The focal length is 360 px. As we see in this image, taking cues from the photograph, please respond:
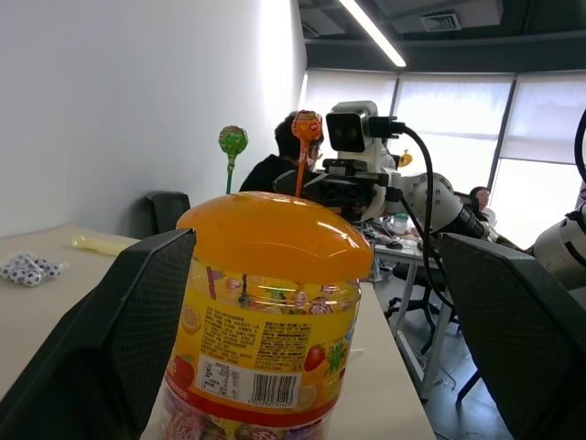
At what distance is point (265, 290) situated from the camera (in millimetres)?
197

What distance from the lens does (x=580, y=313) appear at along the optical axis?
6.1 cm

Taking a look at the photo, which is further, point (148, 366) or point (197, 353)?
point (197, 353)

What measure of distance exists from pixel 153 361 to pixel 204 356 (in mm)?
143

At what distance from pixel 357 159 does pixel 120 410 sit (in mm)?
327

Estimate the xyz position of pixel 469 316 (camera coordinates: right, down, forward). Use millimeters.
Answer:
(43, 23, 87)

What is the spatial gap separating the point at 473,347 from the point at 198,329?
159 mm

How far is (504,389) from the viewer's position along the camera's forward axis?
73 mm

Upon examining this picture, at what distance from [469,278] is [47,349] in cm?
8.8

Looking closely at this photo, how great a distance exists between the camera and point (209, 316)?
0.667 ft

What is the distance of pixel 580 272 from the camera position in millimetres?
355

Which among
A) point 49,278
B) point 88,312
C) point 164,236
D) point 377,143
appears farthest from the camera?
point 49,278

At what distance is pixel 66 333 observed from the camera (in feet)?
0.192

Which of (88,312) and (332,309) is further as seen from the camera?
(332,309)

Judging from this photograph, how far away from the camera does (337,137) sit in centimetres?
35.7

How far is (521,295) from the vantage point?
6.7 centimetres

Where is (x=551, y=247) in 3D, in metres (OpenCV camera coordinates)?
(0.278, 0.027, 0.382)

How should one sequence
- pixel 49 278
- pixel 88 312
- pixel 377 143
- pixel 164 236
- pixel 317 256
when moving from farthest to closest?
pixel 49 278
pixel 377 143
pixel 317 256
pixel 164 236
pixel 88 312

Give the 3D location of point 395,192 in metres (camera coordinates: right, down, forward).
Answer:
(0.107, -0.031, 0.376)

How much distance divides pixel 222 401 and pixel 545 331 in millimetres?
187

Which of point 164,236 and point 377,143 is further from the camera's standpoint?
point 377,143

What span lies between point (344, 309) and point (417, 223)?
9.02 inches

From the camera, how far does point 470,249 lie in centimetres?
8.7
